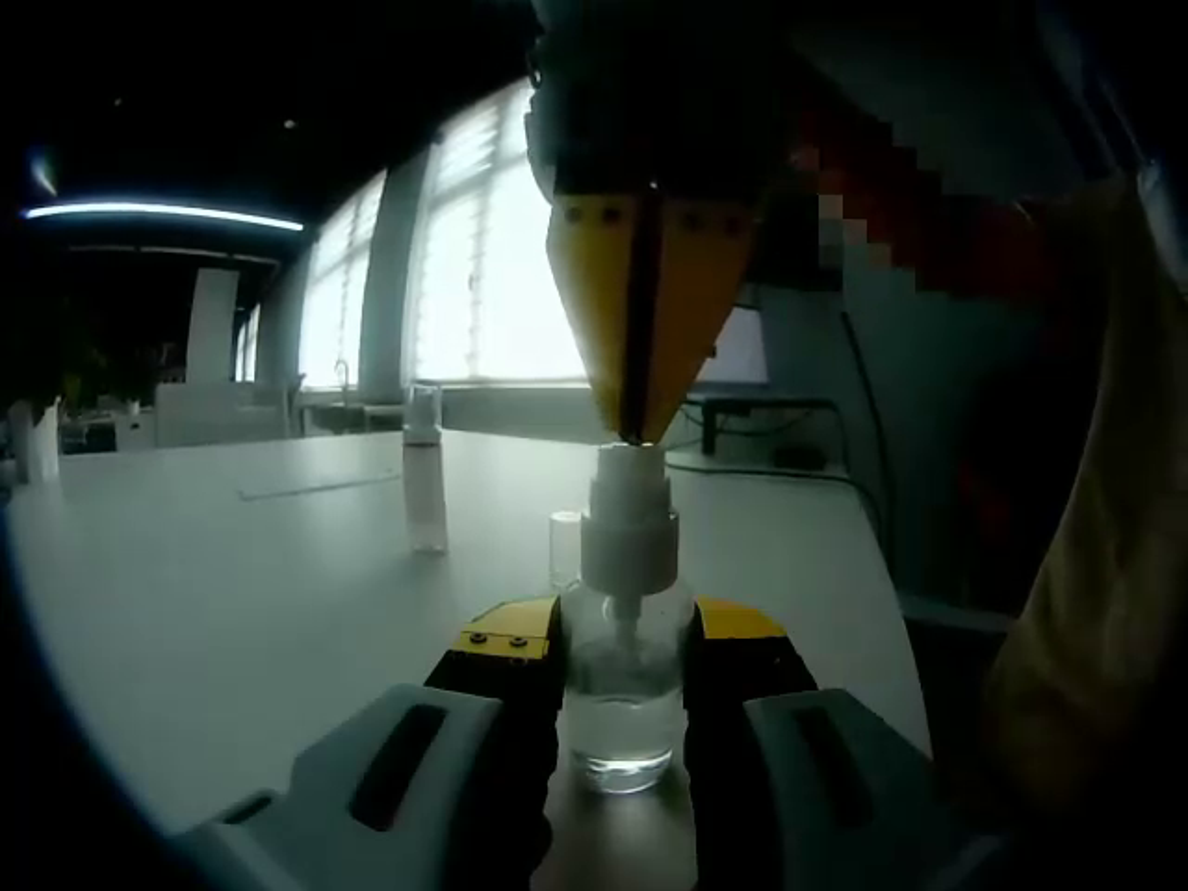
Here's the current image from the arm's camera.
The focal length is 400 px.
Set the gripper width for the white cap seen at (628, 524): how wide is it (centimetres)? 2.1 centimetres
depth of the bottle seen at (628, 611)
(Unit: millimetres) 82 millimetres
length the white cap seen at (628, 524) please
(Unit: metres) 0.033 metres
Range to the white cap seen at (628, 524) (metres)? 0.082 metres
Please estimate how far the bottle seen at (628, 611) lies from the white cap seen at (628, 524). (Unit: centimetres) 2.0 centimetres
